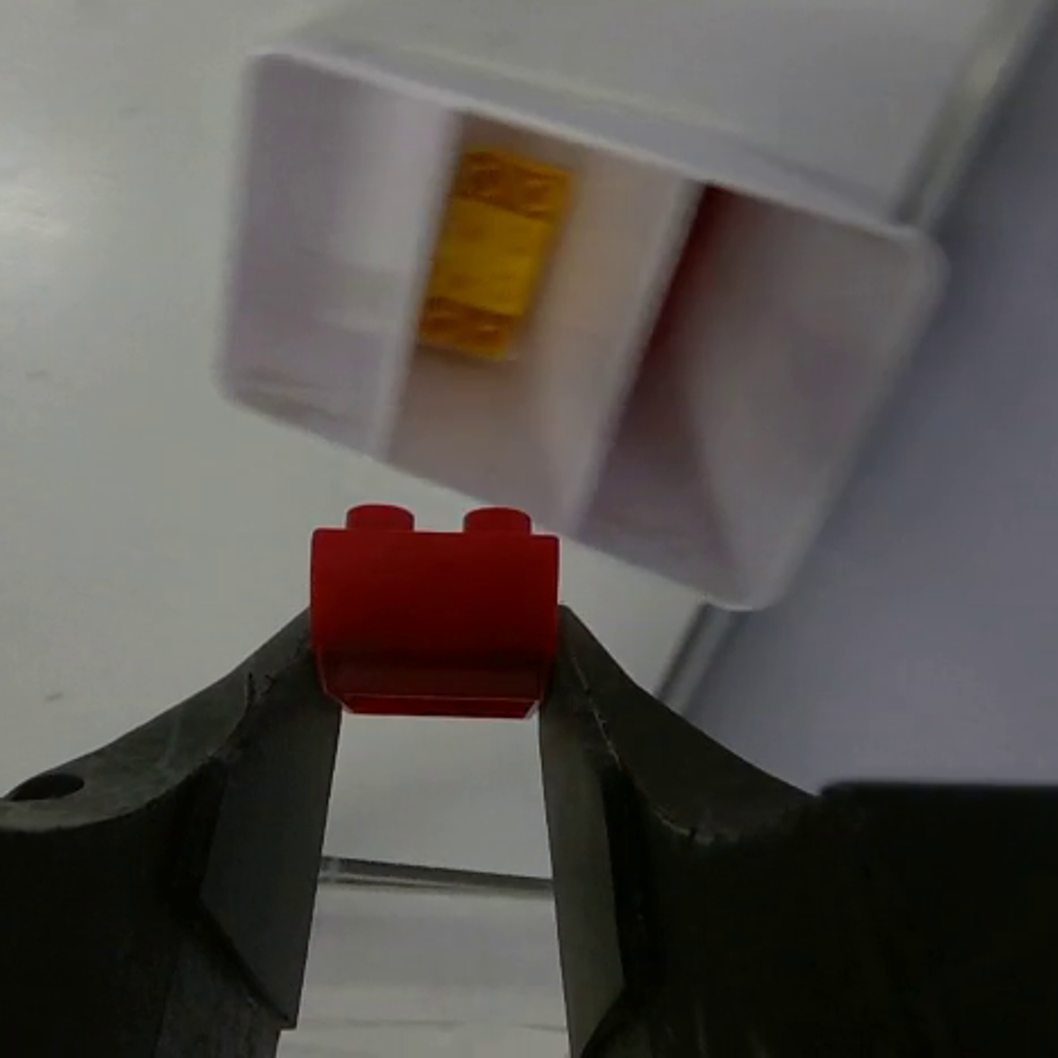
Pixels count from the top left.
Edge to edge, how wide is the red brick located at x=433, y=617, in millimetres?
32 mm
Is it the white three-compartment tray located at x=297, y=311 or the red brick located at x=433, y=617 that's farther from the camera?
the white three-compartment tray
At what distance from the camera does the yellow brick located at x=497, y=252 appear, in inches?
11.1 in
